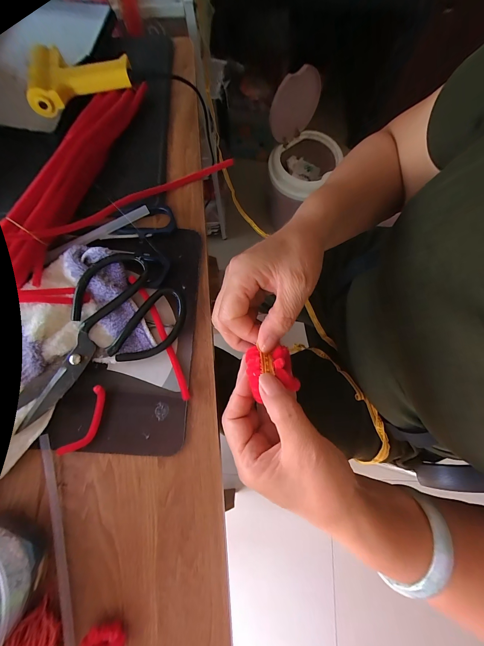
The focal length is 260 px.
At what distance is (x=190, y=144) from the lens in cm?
34.2

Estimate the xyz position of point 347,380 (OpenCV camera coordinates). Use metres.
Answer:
(0.161, 0.088, 0.399)

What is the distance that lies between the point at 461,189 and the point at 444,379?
151 mm

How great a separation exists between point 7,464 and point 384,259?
0.420 meters

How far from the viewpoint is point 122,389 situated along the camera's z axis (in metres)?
0.269

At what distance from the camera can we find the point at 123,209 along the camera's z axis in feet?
1.026

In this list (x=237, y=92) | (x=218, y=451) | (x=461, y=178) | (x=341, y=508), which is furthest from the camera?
(x=237, y=92)

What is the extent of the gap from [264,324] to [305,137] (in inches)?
36.28

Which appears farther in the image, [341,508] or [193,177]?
[193,177]

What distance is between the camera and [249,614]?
0.975m

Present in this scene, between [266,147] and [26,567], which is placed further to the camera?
[266,147]

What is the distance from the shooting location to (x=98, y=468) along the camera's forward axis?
256 mm

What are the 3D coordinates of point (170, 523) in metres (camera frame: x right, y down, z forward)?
(-0.068, 0.189, 0.247)

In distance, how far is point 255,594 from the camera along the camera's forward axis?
3.333ft

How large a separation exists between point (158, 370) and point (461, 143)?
0.329m

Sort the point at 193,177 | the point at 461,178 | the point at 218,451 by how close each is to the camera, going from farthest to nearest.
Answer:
the point at 193,177, the point at 218,451, the point at 461,178

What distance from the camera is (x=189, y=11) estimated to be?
419 mm

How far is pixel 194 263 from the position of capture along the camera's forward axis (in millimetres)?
301

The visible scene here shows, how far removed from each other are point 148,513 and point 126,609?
2.90 inches

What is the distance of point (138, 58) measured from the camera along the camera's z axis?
1.265 feet

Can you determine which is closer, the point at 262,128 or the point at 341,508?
the point at 341,508

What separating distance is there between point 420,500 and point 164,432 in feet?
0.747

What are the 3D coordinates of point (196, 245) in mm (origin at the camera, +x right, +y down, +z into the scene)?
(-53, -90, 305)
